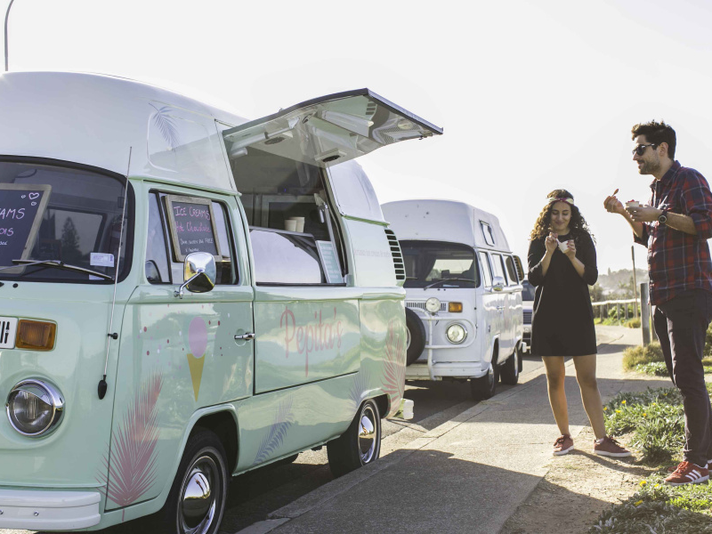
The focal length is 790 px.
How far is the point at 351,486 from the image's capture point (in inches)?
219

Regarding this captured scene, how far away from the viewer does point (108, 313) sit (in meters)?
3.76

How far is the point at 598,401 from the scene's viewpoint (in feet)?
20.8

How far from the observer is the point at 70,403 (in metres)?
3.65

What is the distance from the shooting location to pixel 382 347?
700 centimetres

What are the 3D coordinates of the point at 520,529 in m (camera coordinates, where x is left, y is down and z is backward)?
(-0.94, 1.50, -4.51)

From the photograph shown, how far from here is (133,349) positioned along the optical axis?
385cm

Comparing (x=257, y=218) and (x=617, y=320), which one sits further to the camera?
(x=617, y=320)

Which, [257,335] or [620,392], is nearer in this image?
[257,335]

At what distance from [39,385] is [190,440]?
39.2 inches

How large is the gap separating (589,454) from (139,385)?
12.8ft

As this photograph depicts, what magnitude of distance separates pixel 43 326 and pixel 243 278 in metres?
1.42

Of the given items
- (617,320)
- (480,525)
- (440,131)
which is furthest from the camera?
(617,320)

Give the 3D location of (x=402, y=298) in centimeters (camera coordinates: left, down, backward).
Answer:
(-45, 31, -768)

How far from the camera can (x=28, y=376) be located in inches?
145

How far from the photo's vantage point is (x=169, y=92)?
4.68 metres

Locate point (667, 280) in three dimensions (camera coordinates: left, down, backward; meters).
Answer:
(-2.06, 0.09, -5.20)

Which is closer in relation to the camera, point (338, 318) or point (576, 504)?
point (576, 504)

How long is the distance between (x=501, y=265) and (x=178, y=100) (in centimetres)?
895

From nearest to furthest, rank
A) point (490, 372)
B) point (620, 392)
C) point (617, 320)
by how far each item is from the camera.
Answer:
1. point (620, 392)
2. point (490, 372)
3. point (617, 320)

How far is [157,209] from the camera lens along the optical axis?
4.31m

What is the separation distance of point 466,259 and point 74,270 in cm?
774

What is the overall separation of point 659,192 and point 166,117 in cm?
333
